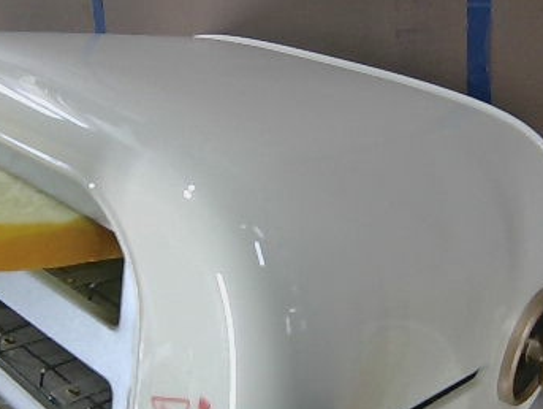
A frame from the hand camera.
Operator: Can you measure the round knob at pixel (540, 351) to the point at (301, 138)?
Robot: 108 millimetres
Operator: What's the spatial distance between the point at (143, 145) and the point at (130, 403)?
Robot: 65 millimetres
Operator: Next, the distance between the point at (445, 130) and the point at (46, 325).
Robot: 130 millimetres
Operator: Could you work out the distance between the point at (184, 276) and the point at (344, 203)?
Robot: 42 millimetres
Operator: Which is at a greater distance from the camera, the point at (445, 130) or the point at (184, 276)?
Robot: The point at (445, 130)
Operator: How far away from the viewer does the round knob at pixel (540, 351) sit?
Robot: 229 millimetres
Operator: What is the distance between the camera and the point at (301, 138)?
Robot: 185 millimetres
